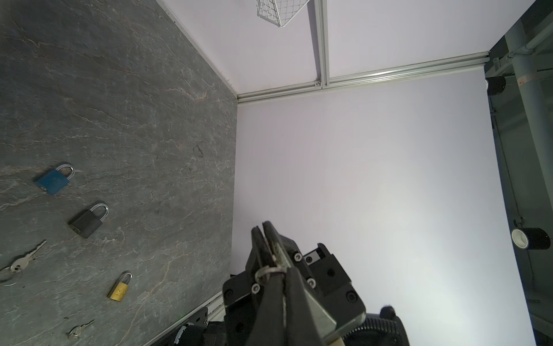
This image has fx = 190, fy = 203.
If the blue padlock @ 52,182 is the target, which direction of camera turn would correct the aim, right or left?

Left.

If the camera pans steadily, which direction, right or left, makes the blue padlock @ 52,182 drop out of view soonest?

Right.

